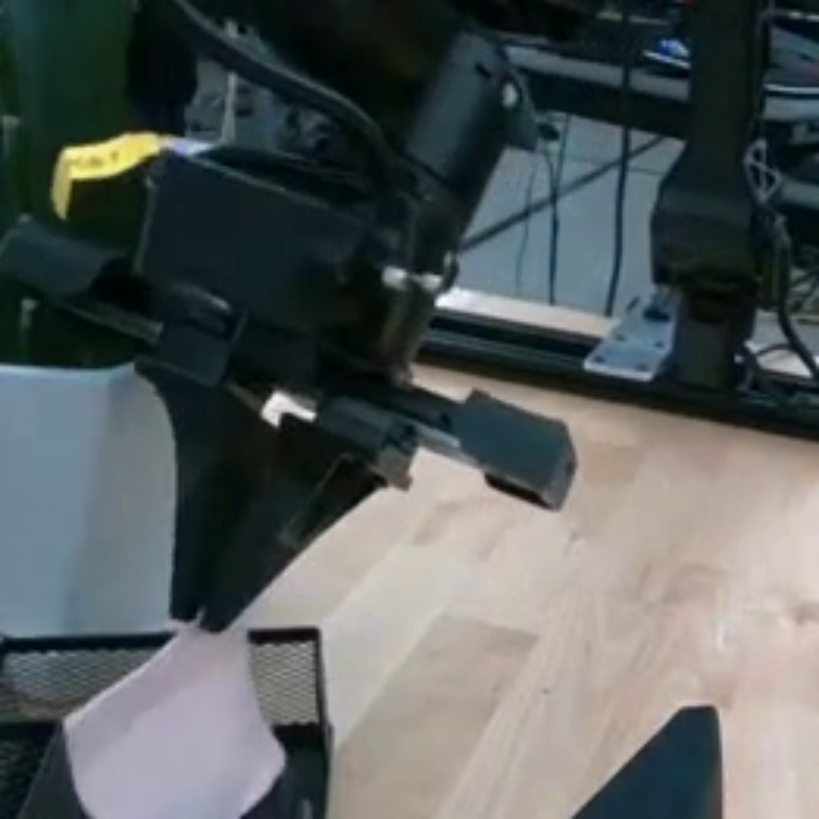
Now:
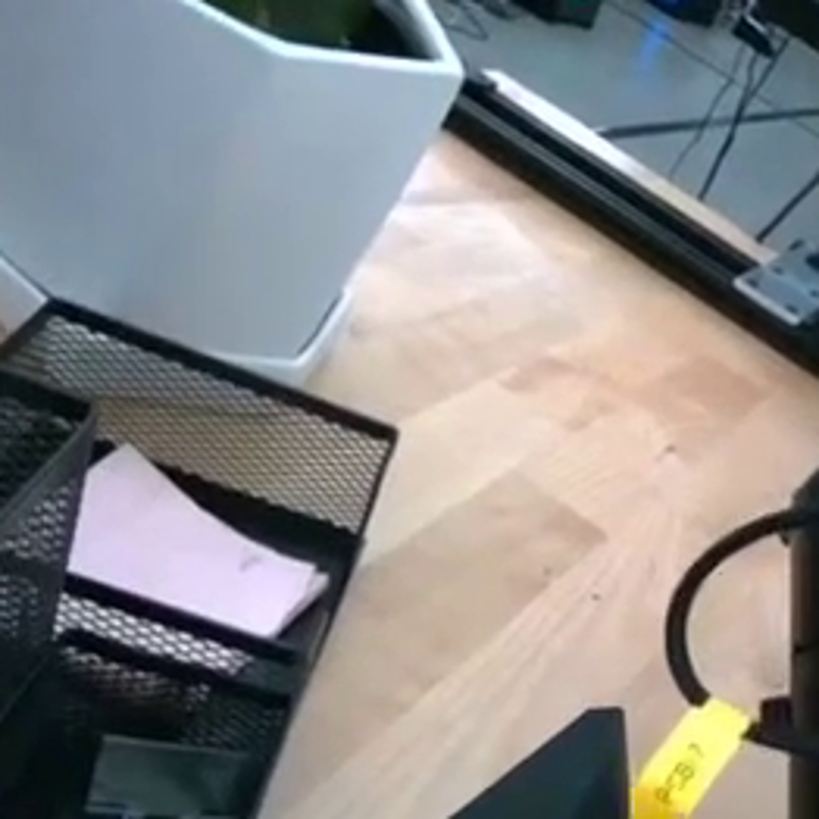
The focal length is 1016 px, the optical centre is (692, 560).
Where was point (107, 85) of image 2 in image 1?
out of view
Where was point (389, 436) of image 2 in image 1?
[313, 635]
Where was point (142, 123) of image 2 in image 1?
[18, 475]
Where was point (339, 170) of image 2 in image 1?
hidden
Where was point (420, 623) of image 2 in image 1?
[402, 775]
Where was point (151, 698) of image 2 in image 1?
out of view
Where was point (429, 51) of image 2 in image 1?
hidden
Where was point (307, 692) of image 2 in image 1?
out of view
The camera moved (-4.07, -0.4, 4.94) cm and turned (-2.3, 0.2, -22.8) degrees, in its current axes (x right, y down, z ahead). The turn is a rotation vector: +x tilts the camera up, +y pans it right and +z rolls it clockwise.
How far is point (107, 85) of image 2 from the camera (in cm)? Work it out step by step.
Same point in image 1: out of view, so can't triangulate
Estimated depth: about 28.0 cm
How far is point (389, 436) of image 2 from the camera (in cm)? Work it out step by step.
Same point in image 1: (313, 635)
Lens distortion: small
Without the rotation = (313, 635) rotated by (2.3, -0.2, 22.8) degrees = (317, 442)
Disparity in x = 317 - 389 = -72 px
Pixels from centre = 317 - 692 = -375 px
Depth = (focal length * move right - pixels from centre * move ahead) / disparity = (1016 * (-4.07) - (-375) * 4.94) / (-72) = (-4135.12 - (-1852.5)) / (-72) = -2282.62 / (-72) = 31.7 cm
